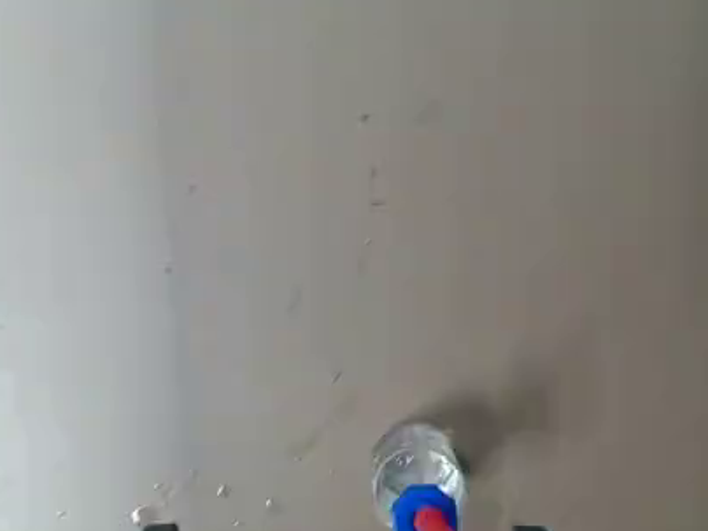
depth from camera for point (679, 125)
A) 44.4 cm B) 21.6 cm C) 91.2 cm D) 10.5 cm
A)

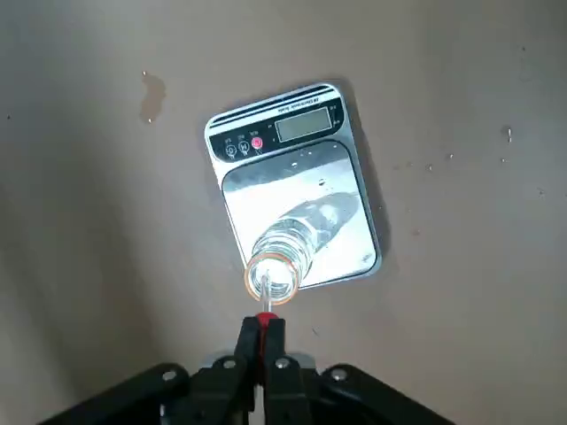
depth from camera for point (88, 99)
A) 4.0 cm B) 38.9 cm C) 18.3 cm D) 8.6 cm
B)

